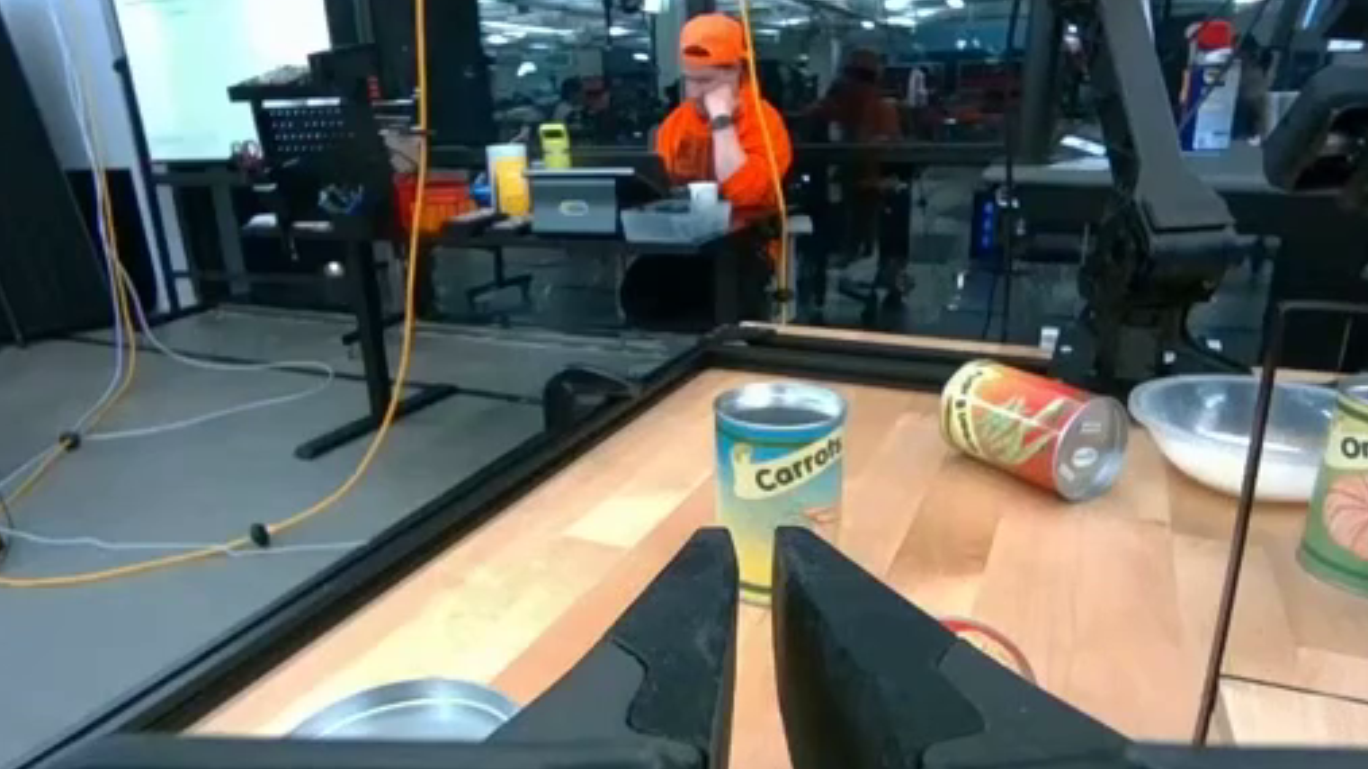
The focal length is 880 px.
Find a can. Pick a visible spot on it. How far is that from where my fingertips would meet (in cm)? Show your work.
Where the fingertips would meet: at (747, 560), depth ≈ 11.0 cm
Can: at (1021, 422), depth ≈ 55.8 cm
Ahead = object depth - fingertip depth = 55.8 - 11.0 = 44.8 cm
Right of the fingertips ≈ 21.7 cm
Down from the fingertips ≈ -1.0 cm
Straight-line distance = √(ahead² + right² + down²) = √(44.8² + 21.7² + (-1.0)²) = 49.8 cm
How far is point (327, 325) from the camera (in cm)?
442.4
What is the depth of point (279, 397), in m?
3.457
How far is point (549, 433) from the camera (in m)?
0.641
